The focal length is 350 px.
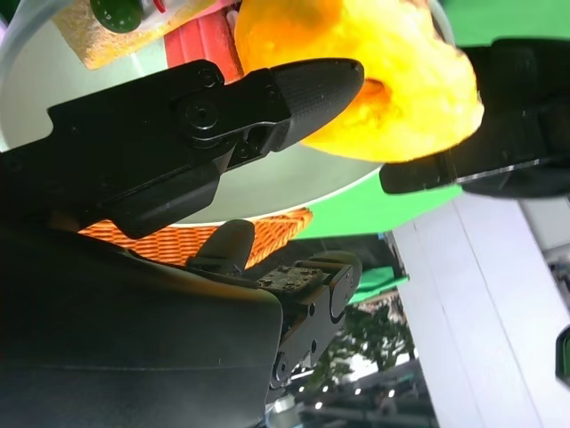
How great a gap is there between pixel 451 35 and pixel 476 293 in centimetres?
244.8

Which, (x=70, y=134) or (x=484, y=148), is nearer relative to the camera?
(x=70, y=134)

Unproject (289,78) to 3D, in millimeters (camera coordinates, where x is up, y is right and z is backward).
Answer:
(33, 0, -84)

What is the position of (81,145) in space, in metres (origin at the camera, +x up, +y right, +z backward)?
(0.013, -0.039, -0.065)

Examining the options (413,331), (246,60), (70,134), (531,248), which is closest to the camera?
(70,134)

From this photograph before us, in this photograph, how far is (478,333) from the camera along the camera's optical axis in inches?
86.39

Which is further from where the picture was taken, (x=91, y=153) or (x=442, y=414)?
(x=442, y=414)

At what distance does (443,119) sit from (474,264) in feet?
7.88

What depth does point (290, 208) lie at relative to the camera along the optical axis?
0.27 metres

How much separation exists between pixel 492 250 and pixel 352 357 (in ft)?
8.90

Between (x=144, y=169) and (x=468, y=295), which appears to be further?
(x=468, y=295)

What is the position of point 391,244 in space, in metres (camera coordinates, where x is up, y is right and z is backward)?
(-0.109, 0.349, -1.189)

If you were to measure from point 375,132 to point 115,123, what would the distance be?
11.5cm

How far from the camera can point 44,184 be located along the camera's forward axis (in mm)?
61

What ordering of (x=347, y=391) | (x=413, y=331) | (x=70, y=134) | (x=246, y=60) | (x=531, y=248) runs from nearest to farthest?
(x=70, y=134), (x=246, y=60), (x=531, y=248), (x=413, y=331), (x=347, y=391)

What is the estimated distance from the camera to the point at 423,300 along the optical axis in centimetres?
254.3

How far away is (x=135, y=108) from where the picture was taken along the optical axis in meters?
0.07

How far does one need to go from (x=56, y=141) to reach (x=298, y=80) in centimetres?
5.4

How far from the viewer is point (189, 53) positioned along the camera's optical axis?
16.5 centimetres

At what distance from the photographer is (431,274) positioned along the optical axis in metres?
2.48

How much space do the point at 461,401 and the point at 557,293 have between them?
98.5 centimetres

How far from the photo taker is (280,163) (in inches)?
10.36

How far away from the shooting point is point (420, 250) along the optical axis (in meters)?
2.56
